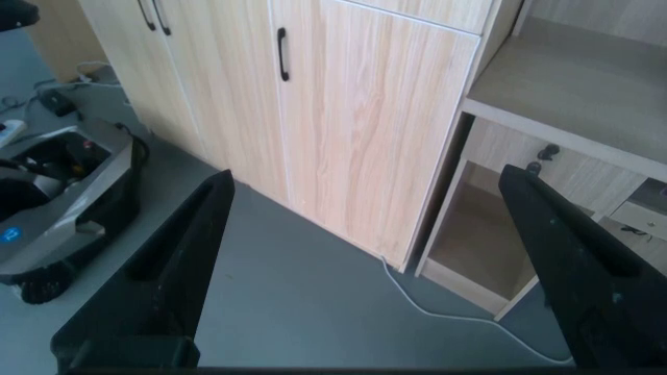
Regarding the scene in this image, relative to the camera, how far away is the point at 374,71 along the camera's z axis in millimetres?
635

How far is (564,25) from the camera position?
76.1 cm

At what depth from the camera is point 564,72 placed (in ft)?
2.09

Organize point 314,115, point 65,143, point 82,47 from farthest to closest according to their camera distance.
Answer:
point 82,47, point 65,143, point 314,115

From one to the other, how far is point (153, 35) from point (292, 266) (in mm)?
749

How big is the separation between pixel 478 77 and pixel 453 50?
0.334 feet

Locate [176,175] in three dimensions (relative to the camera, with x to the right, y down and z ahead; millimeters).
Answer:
(-563, -78, 1229)

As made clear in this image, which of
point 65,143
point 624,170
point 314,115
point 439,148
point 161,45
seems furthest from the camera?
point 65,143

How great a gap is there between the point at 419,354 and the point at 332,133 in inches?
24.40

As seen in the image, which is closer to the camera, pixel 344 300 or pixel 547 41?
pixel 547 41

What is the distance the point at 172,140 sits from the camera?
1.26 m

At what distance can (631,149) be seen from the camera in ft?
1.67

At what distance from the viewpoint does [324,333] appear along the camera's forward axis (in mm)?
923

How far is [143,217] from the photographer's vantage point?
44.13 inches

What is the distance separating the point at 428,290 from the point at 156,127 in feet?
3.63

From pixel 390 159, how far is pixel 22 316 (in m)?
1.05

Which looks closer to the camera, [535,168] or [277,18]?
[535,168]

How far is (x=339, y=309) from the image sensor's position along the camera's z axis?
0.96m

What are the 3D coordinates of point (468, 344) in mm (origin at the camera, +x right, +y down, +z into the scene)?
(369, 400, 931)

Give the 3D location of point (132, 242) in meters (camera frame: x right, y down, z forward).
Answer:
(-0.623, 0.140, 1.063)

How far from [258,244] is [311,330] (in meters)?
0.31

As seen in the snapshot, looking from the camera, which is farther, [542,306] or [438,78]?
[542,306]

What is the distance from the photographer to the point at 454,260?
0.97 metres
